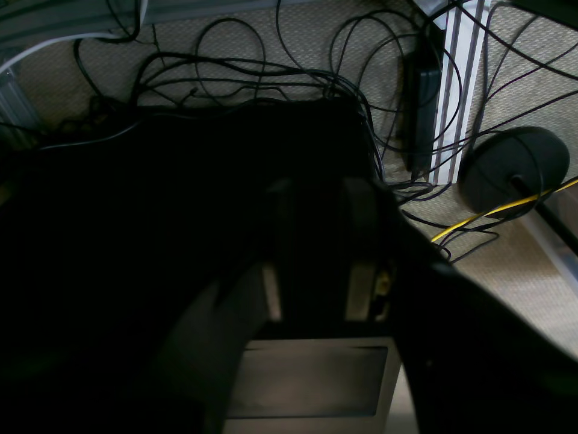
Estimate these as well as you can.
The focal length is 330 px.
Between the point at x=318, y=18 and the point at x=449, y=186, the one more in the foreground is the point at x=318, y=18.
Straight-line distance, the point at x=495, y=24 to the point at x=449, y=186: 306 mm.
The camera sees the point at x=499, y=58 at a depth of 538 mm.
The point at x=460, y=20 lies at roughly 477 mm from the camera.
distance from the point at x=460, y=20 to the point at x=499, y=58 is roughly 125 mm
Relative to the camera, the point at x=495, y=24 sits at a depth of 509 mm.
